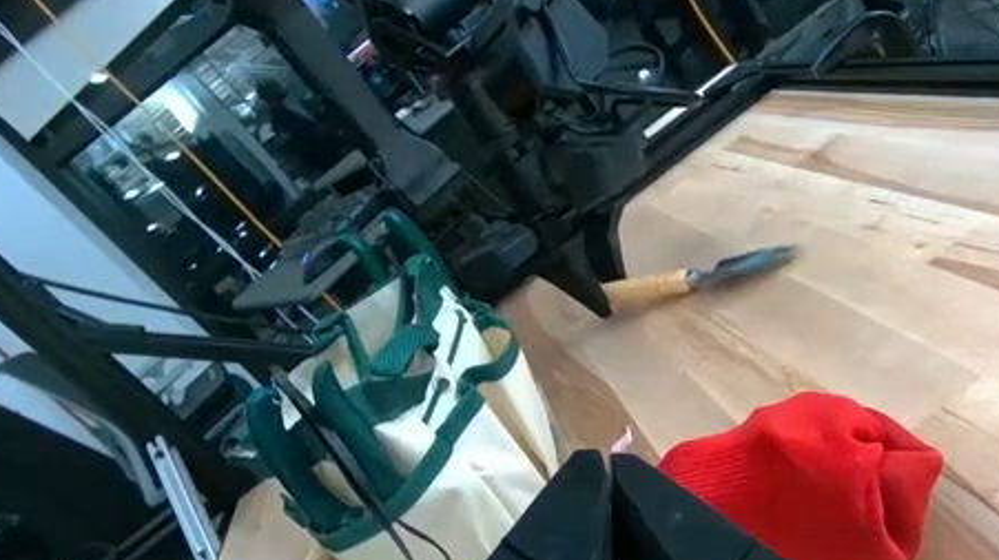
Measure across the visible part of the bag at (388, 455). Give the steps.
Actual size ≈ 14.2 cm
Opposite edges: (313, 535), (509, 330)
Size in the image = sqrt((509 - 313)^2 + (535 - 330)^2) = 284 px
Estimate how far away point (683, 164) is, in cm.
73.5
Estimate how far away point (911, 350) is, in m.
0.346
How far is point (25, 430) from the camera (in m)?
2.946
